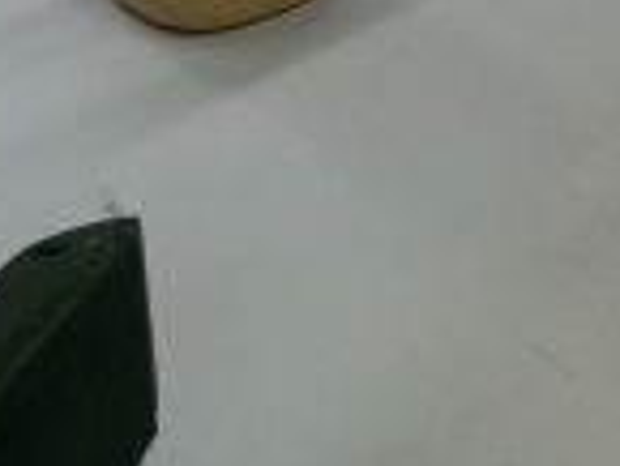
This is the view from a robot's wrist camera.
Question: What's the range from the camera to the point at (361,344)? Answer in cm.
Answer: 22

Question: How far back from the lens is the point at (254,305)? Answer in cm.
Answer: 22

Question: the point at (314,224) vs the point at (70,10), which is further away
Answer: point at (70,10)

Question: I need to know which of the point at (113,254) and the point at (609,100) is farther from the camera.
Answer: point at (609,100)

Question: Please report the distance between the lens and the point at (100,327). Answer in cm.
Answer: 9

